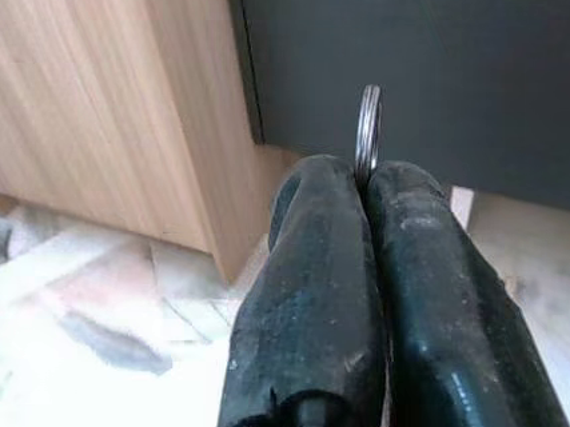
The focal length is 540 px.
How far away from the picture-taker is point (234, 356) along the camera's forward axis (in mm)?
62

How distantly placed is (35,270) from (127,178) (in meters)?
0.341

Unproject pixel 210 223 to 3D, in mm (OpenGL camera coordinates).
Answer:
(-119, -16, -885)

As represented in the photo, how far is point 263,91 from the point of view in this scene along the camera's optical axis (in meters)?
0.857

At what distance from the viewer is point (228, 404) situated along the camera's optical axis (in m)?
0.062

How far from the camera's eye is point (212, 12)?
29.40 inches

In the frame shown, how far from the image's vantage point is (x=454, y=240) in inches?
2.58

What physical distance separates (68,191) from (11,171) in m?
0.129

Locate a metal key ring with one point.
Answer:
(367,132)

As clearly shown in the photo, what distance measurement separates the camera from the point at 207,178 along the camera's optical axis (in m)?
0.841

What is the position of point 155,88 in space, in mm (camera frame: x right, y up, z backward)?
(-166, 161, -713)

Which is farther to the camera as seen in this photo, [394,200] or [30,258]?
[30,258]

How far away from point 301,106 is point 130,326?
0.486 meters

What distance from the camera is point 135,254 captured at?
1.085 metres

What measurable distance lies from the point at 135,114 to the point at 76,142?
0.169m

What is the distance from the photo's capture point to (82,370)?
3.038ft

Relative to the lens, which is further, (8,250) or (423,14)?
(8,250)

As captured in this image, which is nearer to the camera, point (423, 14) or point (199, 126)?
point (423, 14)
